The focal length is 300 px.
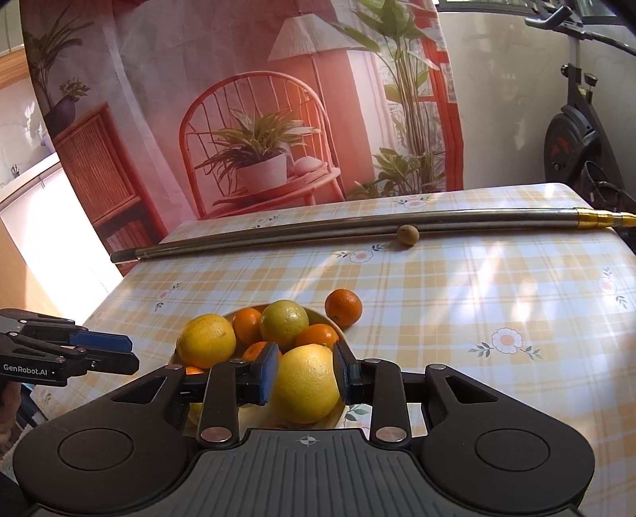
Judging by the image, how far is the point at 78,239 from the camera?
1.028 m

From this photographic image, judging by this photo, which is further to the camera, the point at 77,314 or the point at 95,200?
the point at 77,314

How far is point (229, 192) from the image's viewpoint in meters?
0.773

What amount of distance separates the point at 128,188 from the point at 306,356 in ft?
2.372

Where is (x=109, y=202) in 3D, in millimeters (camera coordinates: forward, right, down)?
(662, -536, -209)

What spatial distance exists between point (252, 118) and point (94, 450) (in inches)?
30.85

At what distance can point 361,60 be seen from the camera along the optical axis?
2.148 ft

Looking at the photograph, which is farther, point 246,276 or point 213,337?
point 246,276

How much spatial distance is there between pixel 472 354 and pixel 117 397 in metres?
0.254

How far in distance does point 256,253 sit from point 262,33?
0.585 metres

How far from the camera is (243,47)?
0.562 metres

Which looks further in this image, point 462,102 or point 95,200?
point 462,102

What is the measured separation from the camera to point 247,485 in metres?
0.044

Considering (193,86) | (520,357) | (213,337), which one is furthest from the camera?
(193,86)

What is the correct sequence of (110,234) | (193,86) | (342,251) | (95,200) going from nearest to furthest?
(342,251), (193,86), (95,200), (110,234)

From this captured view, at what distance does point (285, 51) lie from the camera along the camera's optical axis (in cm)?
59.5

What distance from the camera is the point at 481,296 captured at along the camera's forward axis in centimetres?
26.7

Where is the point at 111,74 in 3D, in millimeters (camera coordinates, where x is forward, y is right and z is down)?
(489, -487, -515)

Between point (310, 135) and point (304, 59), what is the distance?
0.220 meters

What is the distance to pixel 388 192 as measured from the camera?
0.911 meters

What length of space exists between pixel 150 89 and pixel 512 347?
0.853m

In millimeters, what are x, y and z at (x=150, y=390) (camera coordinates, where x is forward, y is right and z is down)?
(72, -44, 32)

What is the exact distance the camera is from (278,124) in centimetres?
70.5
